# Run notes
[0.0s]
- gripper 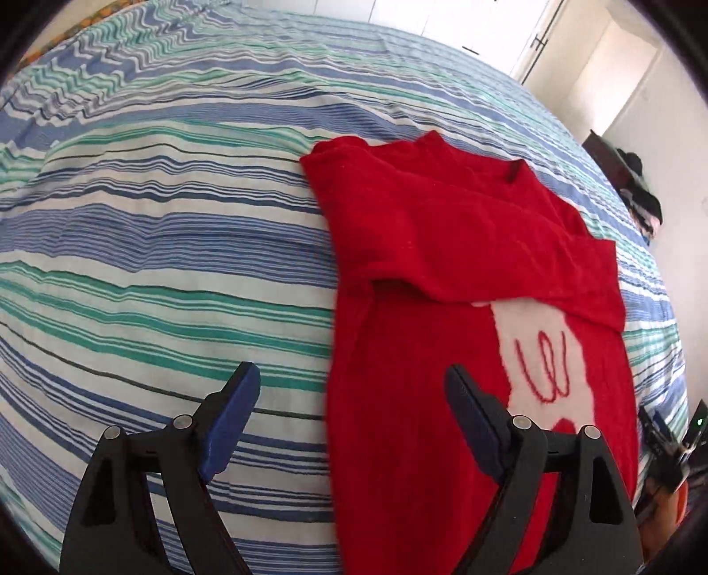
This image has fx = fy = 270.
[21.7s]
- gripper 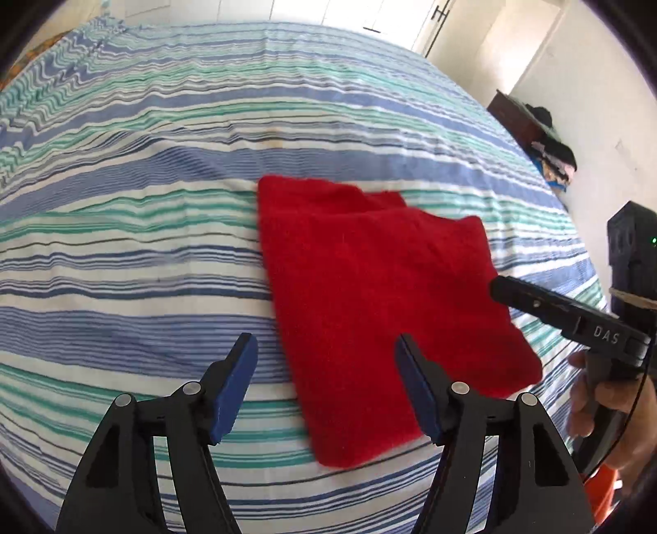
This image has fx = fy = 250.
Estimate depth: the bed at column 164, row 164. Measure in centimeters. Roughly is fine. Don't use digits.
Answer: twenty-two centimetres
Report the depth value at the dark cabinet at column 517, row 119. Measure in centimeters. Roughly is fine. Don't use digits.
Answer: one hundred ten centimetres
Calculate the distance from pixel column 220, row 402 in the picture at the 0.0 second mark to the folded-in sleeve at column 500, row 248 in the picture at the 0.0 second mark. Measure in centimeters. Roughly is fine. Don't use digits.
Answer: twenty-two centimetres
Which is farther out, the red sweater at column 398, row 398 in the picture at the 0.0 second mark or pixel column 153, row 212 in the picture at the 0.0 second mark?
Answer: pixel column 153, row 212 in the picture at the 0.0 second mark
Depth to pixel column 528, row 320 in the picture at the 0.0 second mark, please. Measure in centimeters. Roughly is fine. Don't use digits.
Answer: eighteen centimetres
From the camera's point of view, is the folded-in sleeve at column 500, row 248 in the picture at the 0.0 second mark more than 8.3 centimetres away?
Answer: yes
